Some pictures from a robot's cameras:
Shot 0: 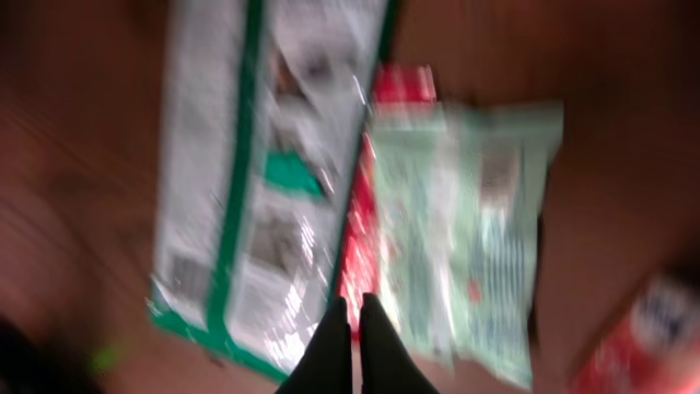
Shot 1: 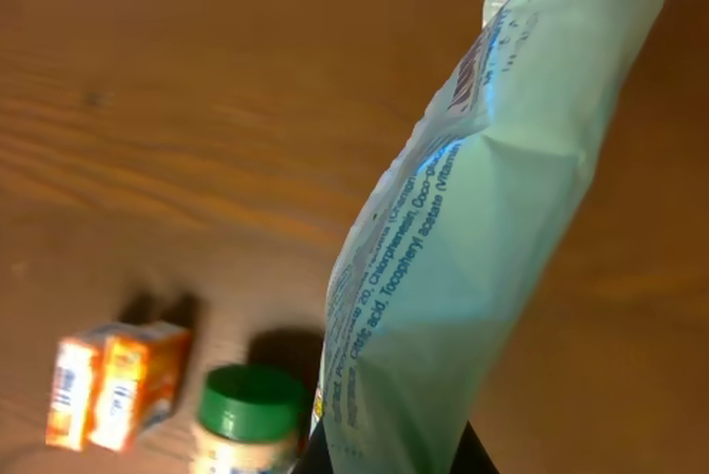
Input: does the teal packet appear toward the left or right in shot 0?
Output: right
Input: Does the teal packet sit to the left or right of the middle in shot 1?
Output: right
